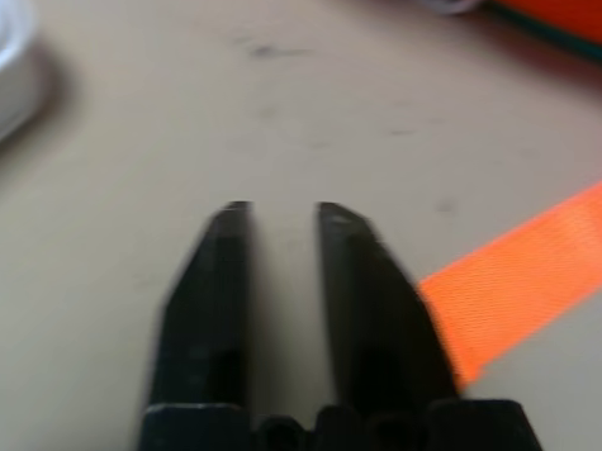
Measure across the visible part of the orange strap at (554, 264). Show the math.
Physical span ≈ 2.7 cm
Edges: (530, 220), (576, 303)
Span in the image = √((576 − 530)² + (303 − 220)²) = 95 px
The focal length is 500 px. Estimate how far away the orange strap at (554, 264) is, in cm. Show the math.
Depth = focal length × physical span / span in the image = 500 × 2.7 / 95 = 14.2 cm
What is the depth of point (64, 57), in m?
0.151
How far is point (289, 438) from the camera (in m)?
0.063
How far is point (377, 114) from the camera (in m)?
0.163
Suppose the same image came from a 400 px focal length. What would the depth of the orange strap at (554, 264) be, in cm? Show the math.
Depth = focal length × physical span / span in the image = 400 × 2.7 / 95 = 11.4 cm
